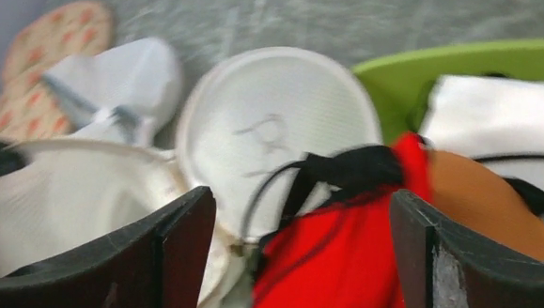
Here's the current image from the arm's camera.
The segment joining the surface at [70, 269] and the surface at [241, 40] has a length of 18.8 inches.
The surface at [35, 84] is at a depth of 25.9 inches.
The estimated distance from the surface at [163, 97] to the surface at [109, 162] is 6.7 inches.
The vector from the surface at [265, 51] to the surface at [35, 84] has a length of 18.9 inches.
